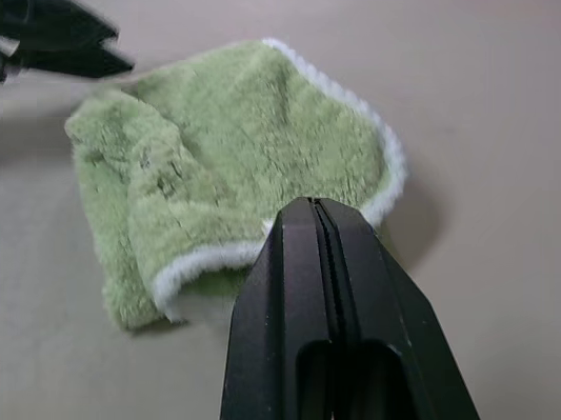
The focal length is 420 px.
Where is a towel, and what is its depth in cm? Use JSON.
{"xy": [205, 212], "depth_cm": 13.7}
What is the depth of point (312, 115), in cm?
19.2
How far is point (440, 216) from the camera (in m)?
0.186
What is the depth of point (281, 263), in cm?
6.8
